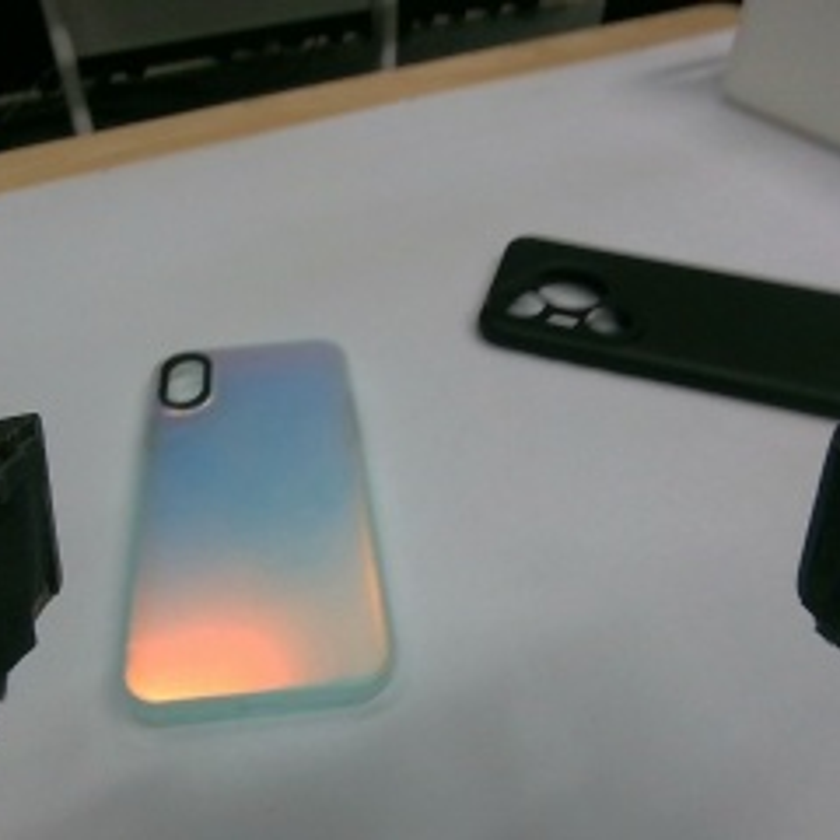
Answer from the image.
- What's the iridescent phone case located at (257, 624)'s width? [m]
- Close to 0.074 m.
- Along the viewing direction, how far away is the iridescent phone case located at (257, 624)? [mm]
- 215 mm.
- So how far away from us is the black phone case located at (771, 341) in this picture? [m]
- It's roughly 0.298 m from the lens.
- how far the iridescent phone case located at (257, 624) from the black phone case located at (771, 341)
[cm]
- It's about 22.7 cm.
